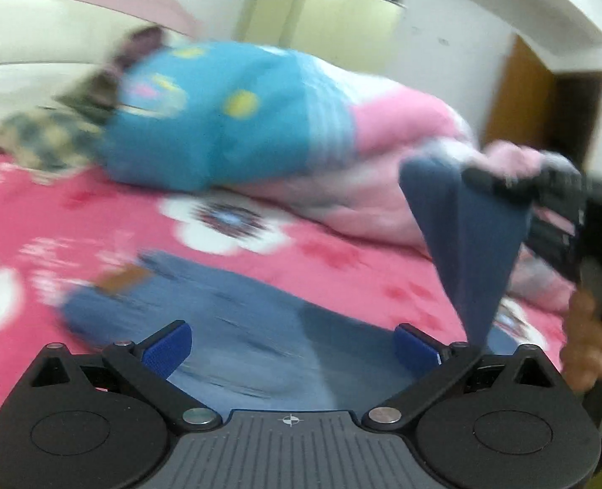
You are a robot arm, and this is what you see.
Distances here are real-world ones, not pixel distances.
Euclidean the point at (236, 360)–the point at (230, 54) ... 0.551 meters
the point at (236, 360) or the point at (230, 54) farther away ... the point at (230, 54)
the point at (76, 166)–the point at (329, 75) distance ... 0.560 meters
the point at (76, 166) distance to camera ... 0.503 meters
the point at (329, 75) distance to camera ... 0.599 meters
depth at the point at (200, 214) ... 0.522 meters
the point at (198, 258) distance from viewpoint ... 0.409 meters
